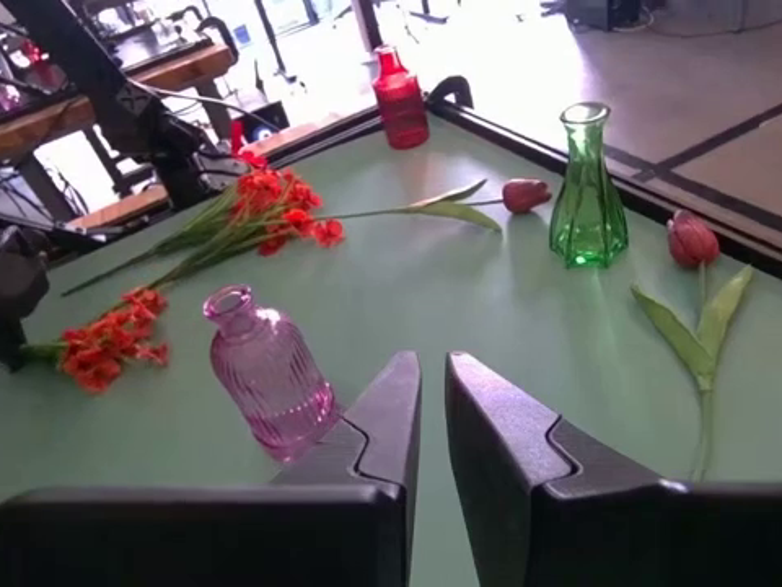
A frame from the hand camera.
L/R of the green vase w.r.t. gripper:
Right
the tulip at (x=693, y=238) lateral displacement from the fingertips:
21.7cm right
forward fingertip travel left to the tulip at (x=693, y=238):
28.9cm
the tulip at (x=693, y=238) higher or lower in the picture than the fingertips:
Higher
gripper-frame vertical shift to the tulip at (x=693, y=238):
4.8cm down
